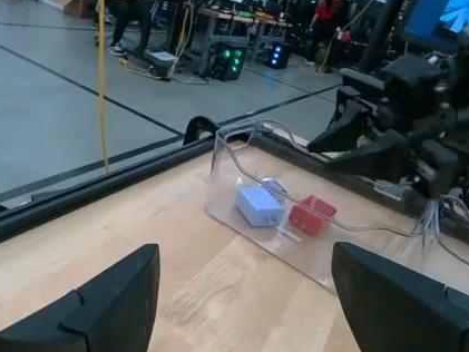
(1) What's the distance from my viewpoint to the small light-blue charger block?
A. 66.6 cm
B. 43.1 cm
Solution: B. 43.1 cm
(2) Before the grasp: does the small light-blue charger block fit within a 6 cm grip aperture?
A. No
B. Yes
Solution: B. Yes
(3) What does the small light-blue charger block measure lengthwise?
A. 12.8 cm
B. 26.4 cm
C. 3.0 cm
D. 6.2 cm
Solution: D. 6.2 cm
